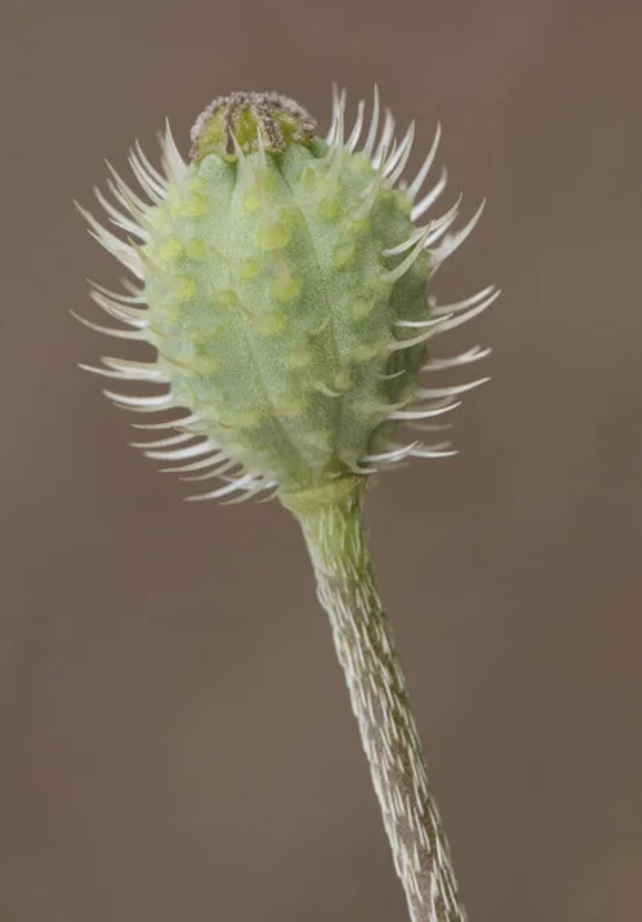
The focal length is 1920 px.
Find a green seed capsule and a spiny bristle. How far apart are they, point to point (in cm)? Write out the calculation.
Green seed capsule: at (284, 295), depth: about 6.0 cm
Spiny bristle: at (424, 166), depth: about 6.4 cm
Offset in the image plane: about 0.6 cm
Depth offset = 6.4 - 6.0 = 0.4 cm
Total distance = sqrt(offset in the image plane^2 + depth offset^2) = sqrt(0.6^2 + 0.4^2) = 0.7 cm
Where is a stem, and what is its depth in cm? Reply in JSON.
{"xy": [378, 695], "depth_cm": 6.6}
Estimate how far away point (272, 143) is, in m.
0.061
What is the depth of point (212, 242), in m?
0.061
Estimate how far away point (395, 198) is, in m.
0.062
